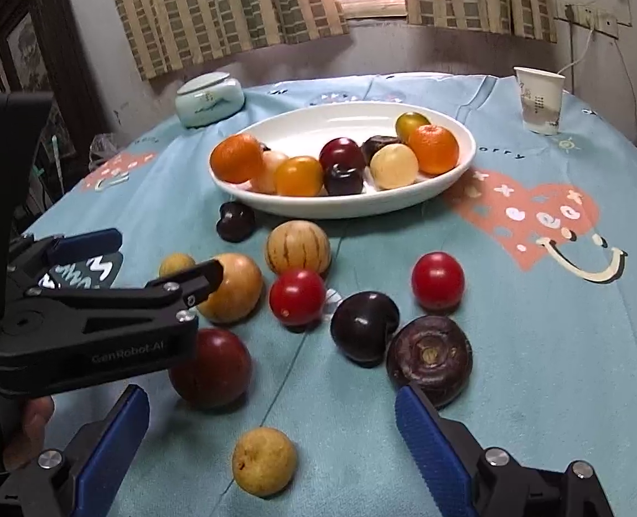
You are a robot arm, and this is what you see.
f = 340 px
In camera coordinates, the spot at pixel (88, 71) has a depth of 1.23 meters.
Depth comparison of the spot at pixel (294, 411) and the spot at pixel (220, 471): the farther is the spot at pixel (294, 411).
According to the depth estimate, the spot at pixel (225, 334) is 0.15 meters from the camera.
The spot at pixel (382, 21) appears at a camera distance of 0.93 meters.
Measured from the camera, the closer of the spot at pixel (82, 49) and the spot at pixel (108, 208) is the spot at pixel (108, 208).
